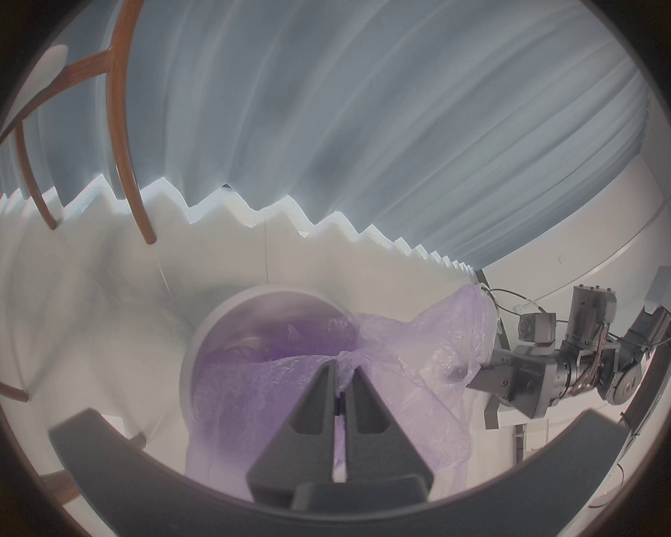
Distance from camera: which is greater, the spot at 346,128 or the spot at 344,249? The spot at 344,249
camera to the spot at 199,221 distance pls
Round it. 41cm
What is the depth value of the spot at 473,262? Round it. 145cm
